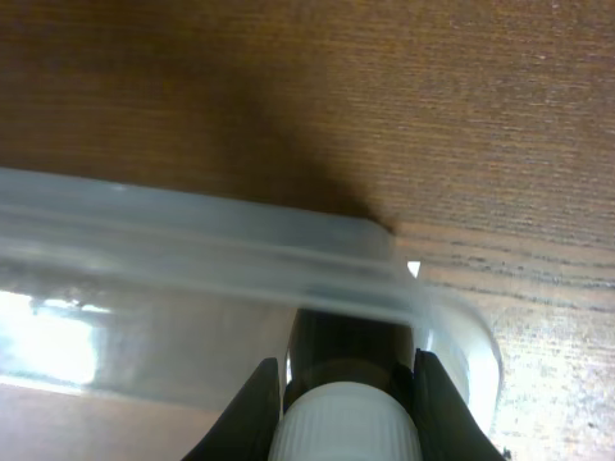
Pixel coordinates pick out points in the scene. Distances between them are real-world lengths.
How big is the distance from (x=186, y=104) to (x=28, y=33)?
0.238ft

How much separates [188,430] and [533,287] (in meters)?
0.188

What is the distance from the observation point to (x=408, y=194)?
0.580 ft

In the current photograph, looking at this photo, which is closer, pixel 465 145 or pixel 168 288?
pixel 465 145

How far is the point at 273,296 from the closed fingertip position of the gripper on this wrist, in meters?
0.100

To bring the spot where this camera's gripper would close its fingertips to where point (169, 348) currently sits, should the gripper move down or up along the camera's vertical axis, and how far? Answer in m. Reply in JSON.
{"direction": "down", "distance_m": 0.025}

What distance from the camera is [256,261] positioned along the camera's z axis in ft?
0.622

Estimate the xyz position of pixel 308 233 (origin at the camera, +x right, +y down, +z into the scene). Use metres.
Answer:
(0.001, 0.001, 0.183)

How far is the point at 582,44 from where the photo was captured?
155mm

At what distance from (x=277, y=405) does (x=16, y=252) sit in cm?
18.3

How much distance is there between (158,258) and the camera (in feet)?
0.640

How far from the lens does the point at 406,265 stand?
0.185m

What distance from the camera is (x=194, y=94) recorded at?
0.578ft

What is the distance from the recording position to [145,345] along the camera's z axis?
210 millimetres

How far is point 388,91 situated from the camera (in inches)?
6.59

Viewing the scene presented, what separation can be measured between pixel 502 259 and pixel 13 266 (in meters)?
0.230

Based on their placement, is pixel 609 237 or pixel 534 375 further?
pixel 534 375

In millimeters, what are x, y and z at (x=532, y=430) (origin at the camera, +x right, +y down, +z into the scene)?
(111, 99, 200)

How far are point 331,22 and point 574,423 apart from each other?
0.217 meters

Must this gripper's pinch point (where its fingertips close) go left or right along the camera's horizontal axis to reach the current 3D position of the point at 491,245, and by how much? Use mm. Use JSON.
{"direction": "right", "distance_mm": 77}

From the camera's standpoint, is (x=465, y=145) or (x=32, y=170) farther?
(x=32, y=170)

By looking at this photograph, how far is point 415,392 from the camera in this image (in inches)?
3.11

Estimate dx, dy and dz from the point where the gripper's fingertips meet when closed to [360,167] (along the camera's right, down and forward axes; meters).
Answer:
(0.019, -0.061, 0.081)

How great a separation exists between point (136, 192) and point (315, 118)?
8.7cm

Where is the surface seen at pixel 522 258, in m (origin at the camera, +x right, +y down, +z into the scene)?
(0.094, 0.012, 0.178)
